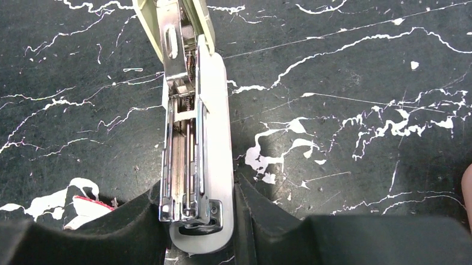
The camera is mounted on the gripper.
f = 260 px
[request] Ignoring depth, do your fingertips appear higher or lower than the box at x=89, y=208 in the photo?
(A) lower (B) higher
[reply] (B) higher
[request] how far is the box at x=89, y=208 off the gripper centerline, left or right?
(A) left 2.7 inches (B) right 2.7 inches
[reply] (A) left 2.7 inches
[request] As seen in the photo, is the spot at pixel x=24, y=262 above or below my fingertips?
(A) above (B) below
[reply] (B) below
